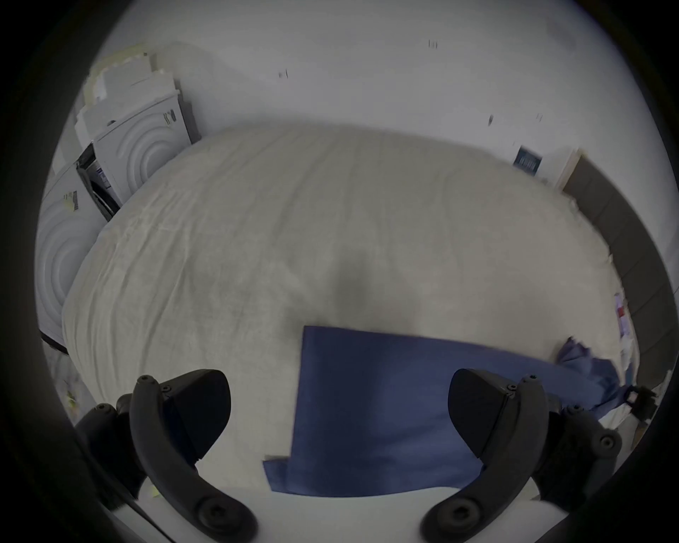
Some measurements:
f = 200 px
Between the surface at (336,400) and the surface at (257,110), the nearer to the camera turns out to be the surface at (336,400).
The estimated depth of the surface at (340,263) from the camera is 28 centimetres.
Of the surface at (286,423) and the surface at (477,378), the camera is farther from the surface at (286,423).
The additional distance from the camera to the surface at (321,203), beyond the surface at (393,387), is 16 centimetres.
